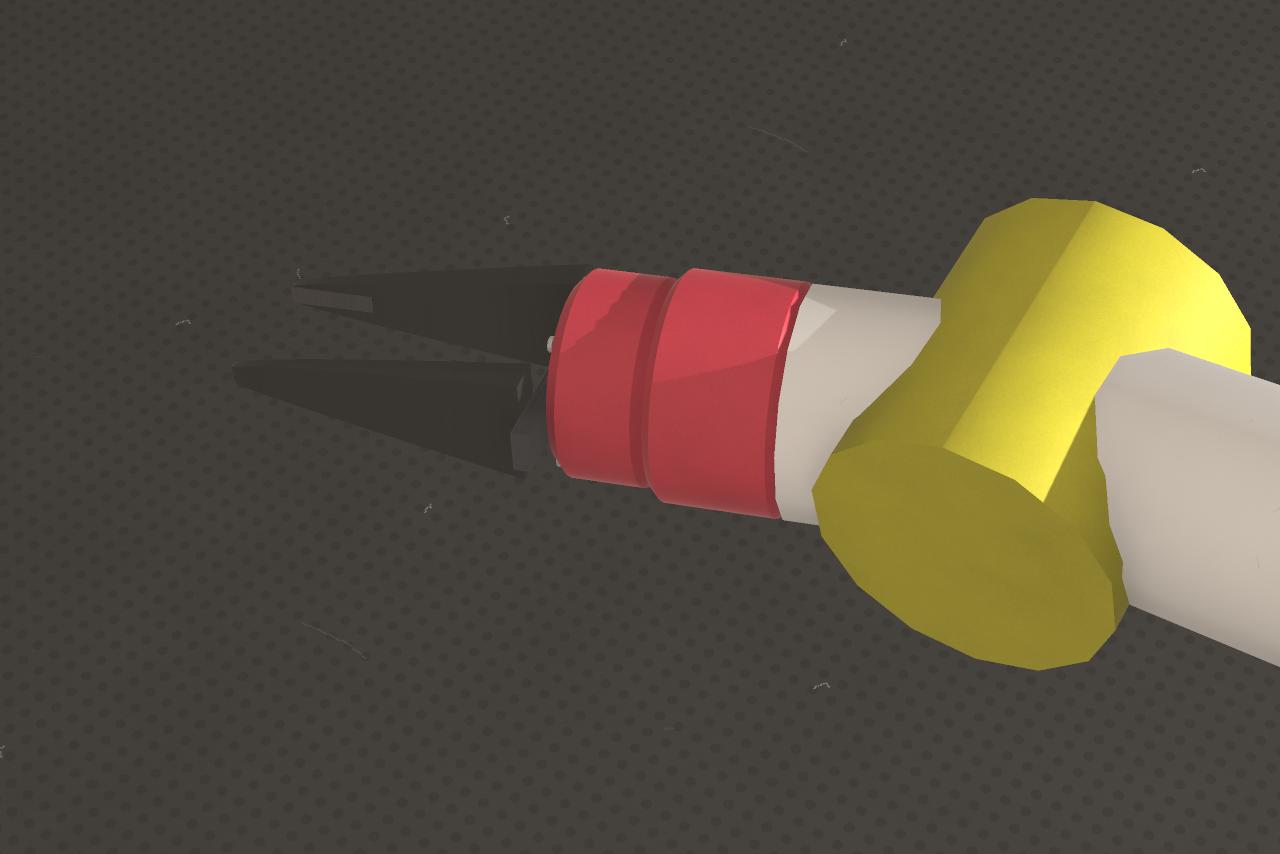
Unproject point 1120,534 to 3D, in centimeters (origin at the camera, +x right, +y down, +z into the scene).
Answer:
(13.0, 2.9, 63.5)

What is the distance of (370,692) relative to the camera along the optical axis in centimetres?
96.3

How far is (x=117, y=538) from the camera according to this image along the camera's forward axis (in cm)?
100.9

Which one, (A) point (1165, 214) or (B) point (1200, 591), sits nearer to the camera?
(B) point (1200, 591)

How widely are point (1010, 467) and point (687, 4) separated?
2.050ft

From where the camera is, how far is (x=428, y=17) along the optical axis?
1.200 m

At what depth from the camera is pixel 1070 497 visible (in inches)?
24.75

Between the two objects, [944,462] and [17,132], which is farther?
[17,132]

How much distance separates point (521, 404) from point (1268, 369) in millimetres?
481

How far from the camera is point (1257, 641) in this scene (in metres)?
0.621

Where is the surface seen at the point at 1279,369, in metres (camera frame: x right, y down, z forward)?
(0.288, -0.026, 1.058)

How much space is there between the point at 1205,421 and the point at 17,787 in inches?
20.76

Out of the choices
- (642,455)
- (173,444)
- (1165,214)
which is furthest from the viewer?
(1165,214)

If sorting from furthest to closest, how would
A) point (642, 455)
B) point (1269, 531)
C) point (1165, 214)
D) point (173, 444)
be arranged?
point (1165, 214)
point (173, 444)
point (642, 455)
point (1269, 531)

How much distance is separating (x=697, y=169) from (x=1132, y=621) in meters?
0.313

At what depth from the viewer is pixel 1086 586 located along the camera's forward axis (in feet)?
2.107

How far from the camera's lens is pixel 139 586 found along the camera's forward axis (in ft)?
3.263

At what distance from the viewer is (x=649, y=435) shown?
686 mm

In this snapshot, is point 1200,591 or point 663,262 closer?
point 1200,591

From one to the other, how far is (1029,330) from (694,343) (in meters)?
0.097

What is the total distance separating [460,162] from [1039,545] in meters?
0.560

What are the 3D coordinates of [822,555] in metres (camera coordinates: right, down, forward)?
(0.078, 0.055, 1.000)

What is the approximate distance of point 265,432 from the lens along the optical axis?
1.043m
